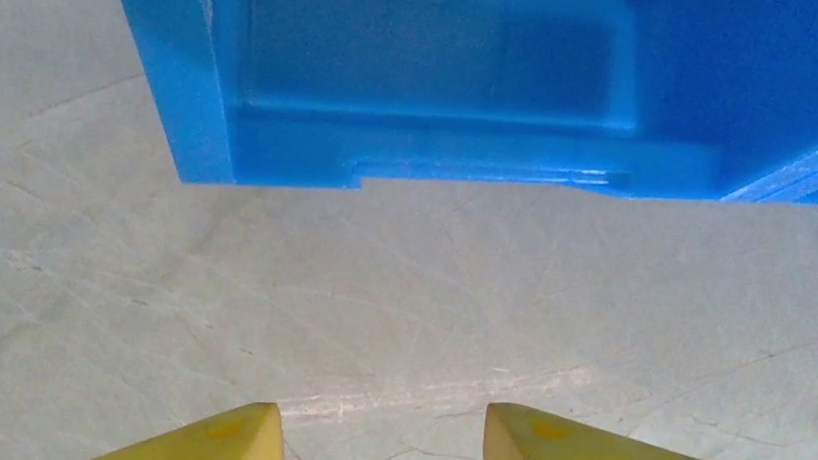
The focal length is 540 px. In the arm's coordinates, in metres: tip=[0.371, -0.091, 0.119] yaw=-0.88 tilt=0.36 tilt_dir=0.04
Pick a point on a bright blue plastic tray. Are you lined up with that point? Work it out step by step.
Bright blue plastic tray: at (626, 47)
Spot straight below the gripper: (317, 283)
Gap right in the image ~ 0.107 m
Gap up in the image ~ 0.081 m
Image right, in the arm's axes = (cos(yaw), sin(yaw)) = (cos(-0.88), sin(-0.88)) = (0.637, -0.771)
Image up, in the arm's axes = (-sin(yaw), cos(yaw)) = (0.771, 0.637)
Move = gap right * image right + gap up * image up = 0.107 * (0.637, -0.771) + 0.081 * (0.771, 0.637) = (0.131, -0.031) m
New position = tip + move = (0.371, -0.091) + (0.131, -0.031) = (0.502, -0.122) m
Distance to move = sqrt(0.131**2 + (-0.031)**2) = 0.135 m
Lined up (within 0.02 m)? 0.135 >= 0.02, so no
